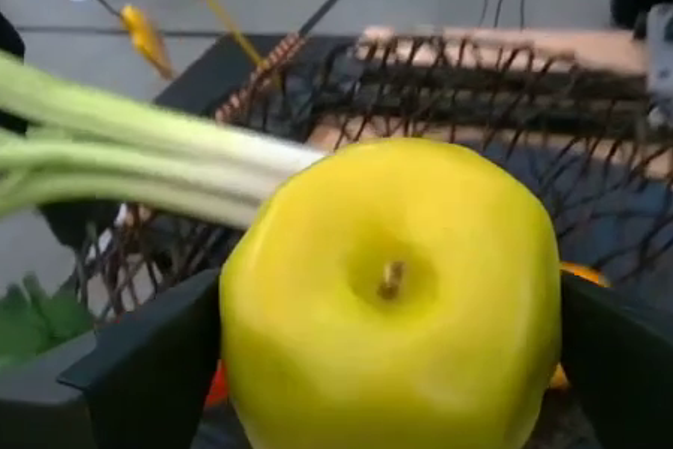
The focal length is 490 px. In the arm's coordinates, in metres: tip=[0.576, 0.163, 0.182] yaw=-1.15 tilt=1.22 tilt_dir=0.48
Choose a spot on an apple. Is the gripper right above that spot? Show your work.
Apple: at (391, 307)
Going straight down, the gripper lands at: (383, 298)
Offset right in the image ≈ 0.003 m
Offset up in the image ≈ -0.020 m
Image right, in the arm's axes = (cos(yaw), sin(yaw)) = (cos(-1.15), sin(-1.15)) = (0.408, -0.913)
Image up, in the arm's axes = (-sin(yaw), cos(yaw)) = (0.913, 0.408)
Move = offset right × image right + offset up × image up = 0.003 × (0.408, -0.913) + (-0.020) × (0.913, 0.408) = (-0.017, -0.011) m
Target = tip + move = (0.576, 0.163) + (-0.017, -0.011) = (0.559, 0.152) m
Distance to move = √((-0.017)² + (-0.011)²) = 0.02025 m
Lined up (within 0.02 m)? 0.02025 ≥ 0.02, so no
